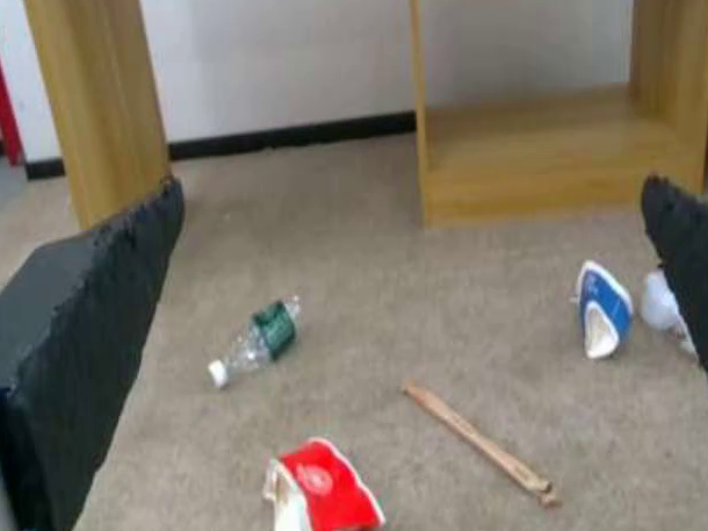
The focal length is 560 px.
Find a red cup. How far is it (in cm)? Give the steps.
Location: (319, 495)
Opposite edges: (273, 516), (359, 476)
Size in pixels = sqrt((359 - 273)^2 + (516 - 476)^2) = 95 px
Physical size ≈ 11.1 cm
Distance from the camera = focal length * physical size / size in pixels = 560 * 11.1 / 95 = 65.4 cm
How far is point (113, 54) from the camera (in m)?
1.21
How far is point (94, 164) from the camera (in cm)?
110.9
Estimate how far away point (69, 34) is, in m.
1.05
